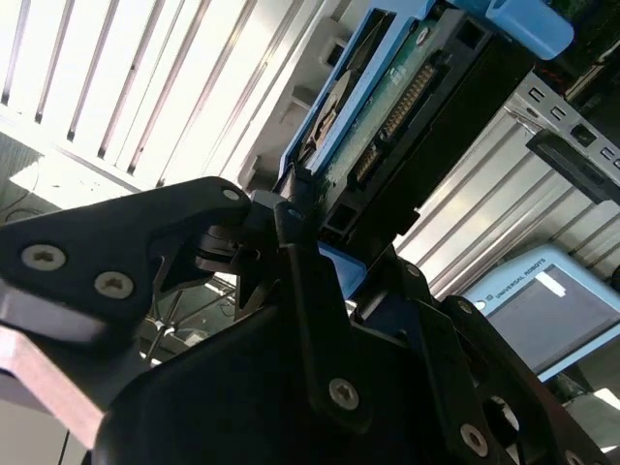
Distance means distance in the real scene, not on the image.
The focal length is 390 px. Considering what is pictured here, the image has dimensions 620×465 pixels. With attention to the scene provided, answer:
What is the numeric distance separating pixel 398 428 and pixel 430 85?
0.282 ft

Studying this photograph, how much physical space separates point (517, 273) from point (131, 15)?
0.557m

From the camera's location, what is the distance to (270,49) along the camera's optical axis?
41.5 centimetres

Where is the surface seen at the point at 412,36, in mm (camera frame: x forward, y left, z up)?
(123, -34, 63)

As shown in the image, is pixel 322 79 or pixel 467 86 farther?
pixel 322 79

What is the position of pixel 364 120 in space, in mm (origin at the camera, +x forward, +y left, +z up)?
(132, -19, 38)

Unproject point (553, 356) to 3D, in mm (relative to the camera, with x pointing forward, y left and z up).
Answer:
(587, -379, -195)

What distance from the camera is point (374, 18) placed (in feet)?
0.558

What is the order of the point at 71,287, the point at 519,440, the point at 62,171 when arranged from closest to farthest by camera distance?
1. the point at 71,287
2. the point at 519,440
3. the point at 62,171

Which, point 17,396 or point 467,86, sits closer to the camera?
point 17,396

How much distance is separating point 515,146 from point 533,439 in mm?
444

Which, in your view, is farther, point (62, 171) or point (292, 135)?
point (62, 171)

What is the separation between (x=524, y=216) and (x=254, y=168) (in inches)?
14.06

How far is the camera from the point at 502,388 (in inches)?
3.88

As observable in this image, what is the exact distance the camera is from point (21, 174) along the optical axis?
1.439 metres

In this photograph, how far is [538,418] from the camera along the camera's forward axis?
0.089 m

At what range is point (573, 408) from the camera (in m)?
1.886

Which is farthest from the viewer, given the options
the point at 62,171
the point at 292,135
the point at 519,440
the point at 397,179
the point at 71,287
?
the point at 62,171

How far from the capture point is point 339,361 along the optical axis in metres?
0.070

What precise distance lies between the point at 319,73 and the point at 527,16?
13.68 inches

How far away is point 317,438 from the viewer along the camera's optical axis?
2.40 inches

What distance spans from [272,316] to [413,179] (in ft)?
0.204

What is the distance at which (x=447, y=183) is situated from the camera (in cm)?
48.5
